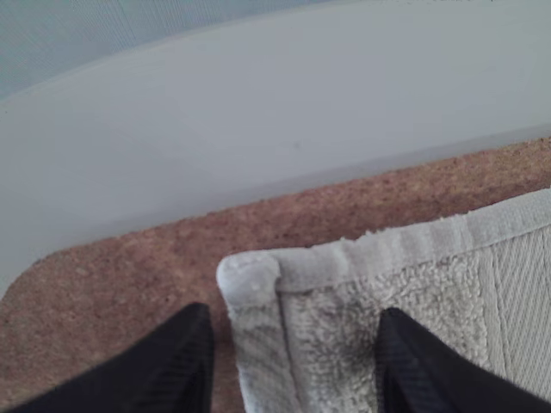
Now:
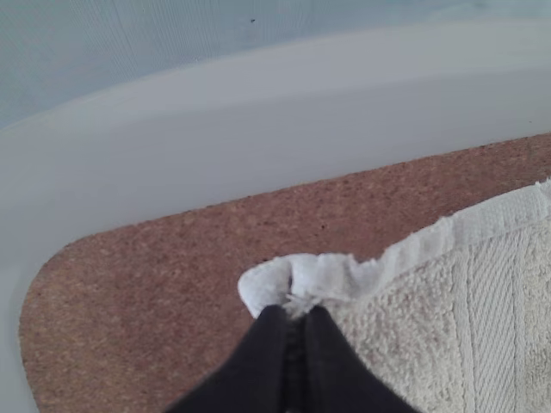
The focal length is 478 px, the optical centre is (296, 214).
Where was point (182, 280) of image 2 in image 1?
[179, 308]
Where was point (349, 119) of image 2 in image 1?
[389, 101]
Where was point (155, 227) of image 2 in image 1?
[142, 241]
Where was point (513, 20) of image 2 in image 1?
out of view
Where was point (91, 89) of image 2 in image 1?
[64, 65]
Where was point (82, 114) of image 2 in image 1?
[52, 96]
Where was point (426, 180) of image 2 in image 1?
[481, 179]
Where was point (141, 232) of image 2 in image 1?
[125, 247]
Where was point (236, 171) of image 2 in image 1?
[246, 167]
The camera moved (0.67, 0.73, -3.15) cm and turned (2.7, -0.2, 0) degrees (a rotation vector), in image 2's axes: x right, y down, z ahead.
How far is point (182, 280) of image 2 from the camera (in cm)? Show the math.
Match in image 1: (179, 308)
Lens distortion: too large to triangulate
Depth by eye ≈ 13.6 cm
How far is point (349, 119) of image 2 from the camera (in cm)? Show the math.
Match in image 1: (389, 101)
Lens distortion: small
Corrected for the turn = (389, 101) rotated by (-2.7, 0.2, 0) degrees = (390, 124)
Parallax in x = 390 − 349 = 41 px
Pixels from centre = 390 − 296 = 94 px
Depth = (focal length × move right − pixels from centre × move ahead) ÷ parallax = (478 × 0.67 − 94 × (-3.15)) ÷ 41 = (320.26 − (-296.1)) ÷ 41 = 616.36 ÷ 41 = 15.0 cm
